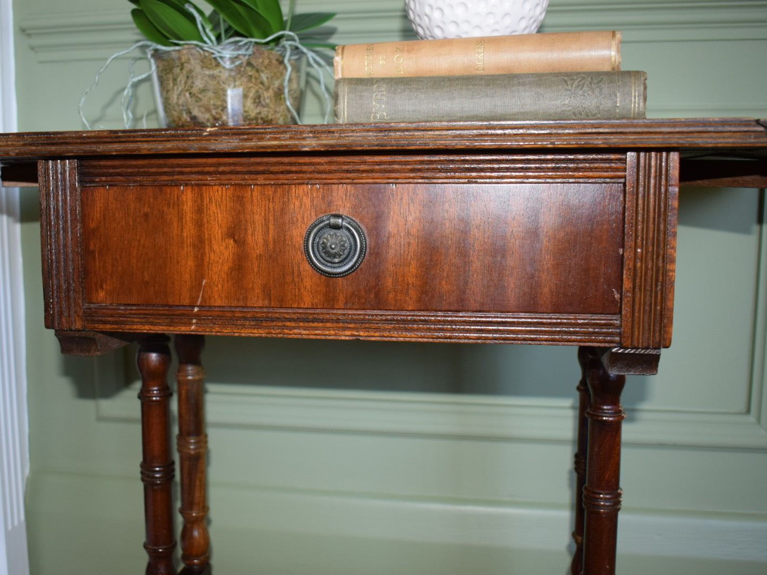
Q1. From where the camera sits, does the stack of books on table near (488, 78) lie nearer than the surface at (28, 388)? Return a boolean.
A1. True

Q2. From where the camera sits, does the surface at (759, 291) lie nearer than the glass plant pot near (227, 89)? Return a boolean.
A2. False

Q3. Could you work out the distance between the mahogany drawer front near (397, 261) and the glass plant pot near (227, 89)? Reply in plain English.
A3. A string stretched from the mahogany drawer front near (397, 261) to the glass plant pot near (227, 89) would measure 19.4 centimetres.

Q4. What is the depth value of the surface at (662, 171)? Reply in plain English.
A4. The estimated depth of the surface at (662, 171) from the camera is 56.4 centimetres.

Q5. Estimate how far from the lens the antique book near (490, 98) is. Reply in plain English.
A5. From the viewpoint of this photo, the antique book near (490, 98) is 60.0 centimetres away.

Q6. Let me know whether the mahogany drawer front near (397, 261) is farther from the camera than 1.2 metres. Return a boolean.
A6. False

